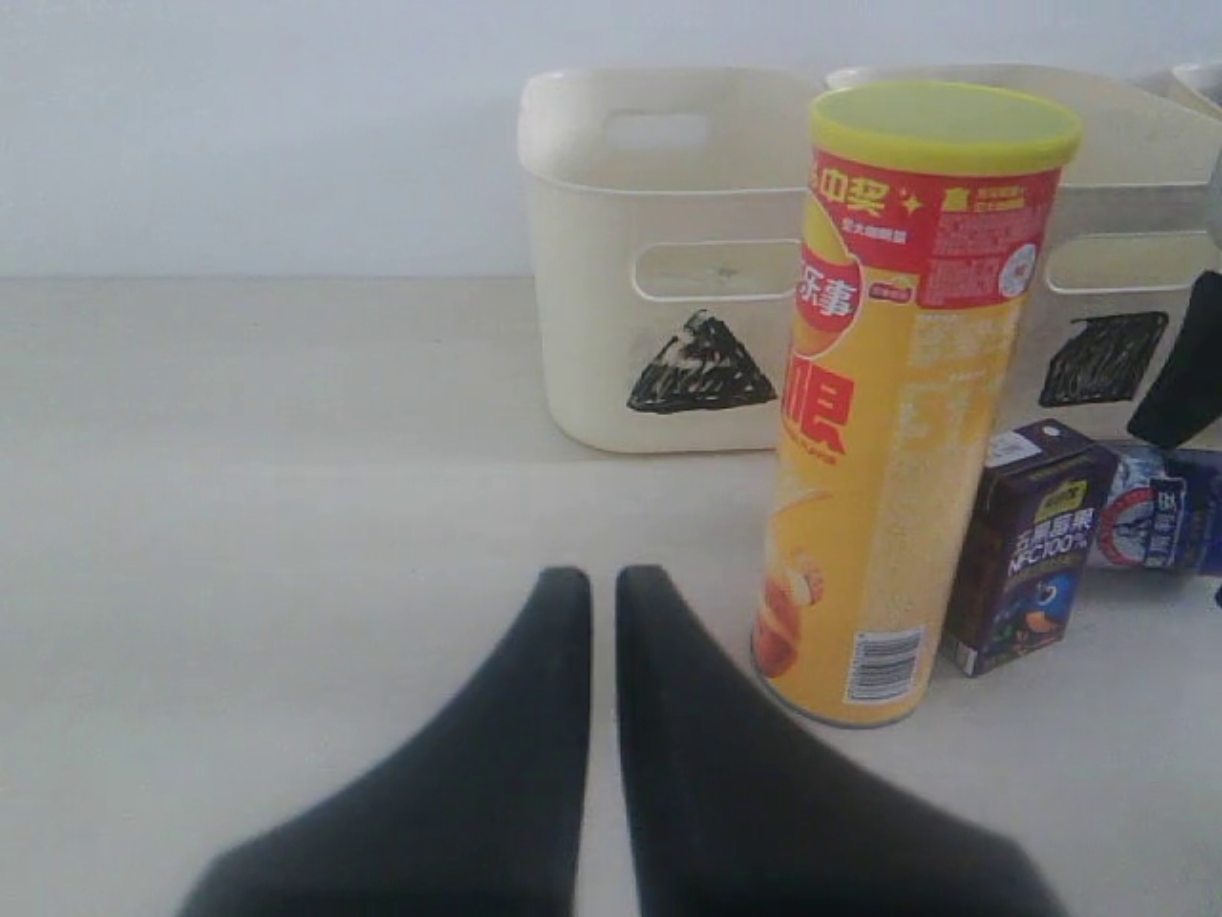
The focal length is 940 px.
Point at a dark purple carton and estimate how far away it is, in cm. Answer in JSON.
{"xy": [1045, 478], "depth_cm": 30.7}
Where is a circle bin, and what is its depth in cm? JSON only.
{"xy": [663, 172], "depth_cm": 63.8}
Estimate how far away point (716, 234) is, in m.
0.41
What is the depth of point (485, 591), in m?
0.40
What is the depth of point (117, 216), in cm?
65.6
